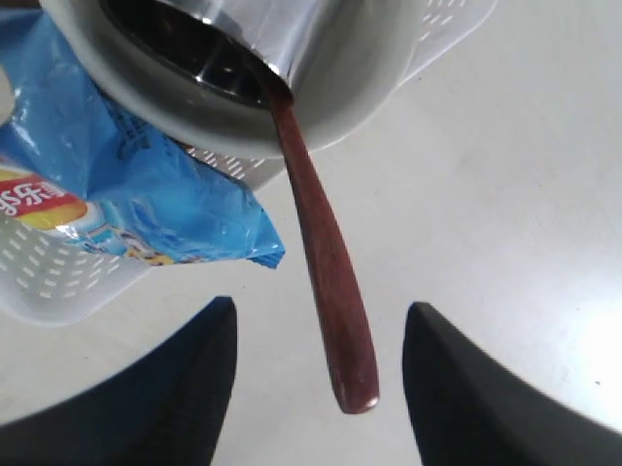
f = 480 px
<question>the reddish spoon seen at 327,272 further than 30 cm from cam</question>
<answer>No</answer>
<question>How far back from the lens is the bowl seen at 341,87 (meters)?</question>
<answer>Approx. 0.173 m</answer>
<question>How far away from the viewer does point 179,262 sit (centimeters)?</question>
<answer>Approx. 16.3 cm</answer>
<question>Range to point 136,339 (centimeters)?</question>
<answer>Approx. 29.3 cm</answer>
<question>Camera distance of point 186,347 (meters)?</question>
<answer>Approx. 0.091 m</answer>
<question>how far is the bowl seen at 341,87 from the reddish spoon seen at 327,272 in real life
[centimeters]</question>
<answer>Approx. 7.1 cm</answer>
